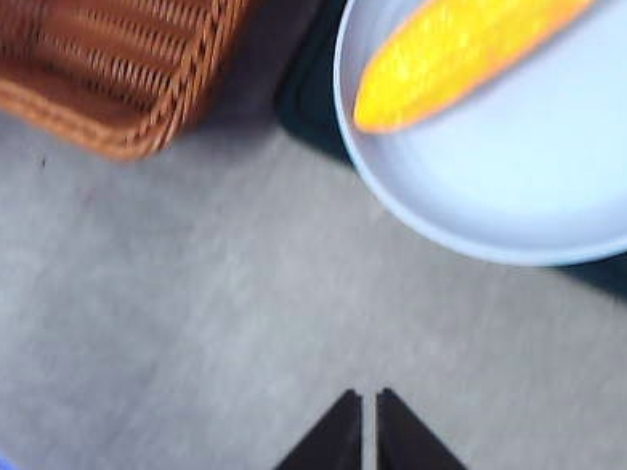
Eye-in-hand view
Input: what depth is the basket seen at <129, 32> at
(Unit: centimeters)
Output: 43.1 centimeters
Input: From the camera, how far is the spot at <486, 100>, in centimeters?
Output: 35.0 centimeters
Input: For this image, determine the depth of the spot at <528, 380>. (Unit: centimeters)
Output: 31.9 centimeters
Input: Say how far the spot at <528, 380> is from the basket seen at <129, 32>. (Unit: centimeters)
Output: 29.6 centimeters
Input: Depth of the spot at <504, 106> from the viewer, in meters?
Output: 0.346 meters
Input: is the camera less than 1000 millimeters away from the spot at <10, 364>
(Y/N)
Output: Y
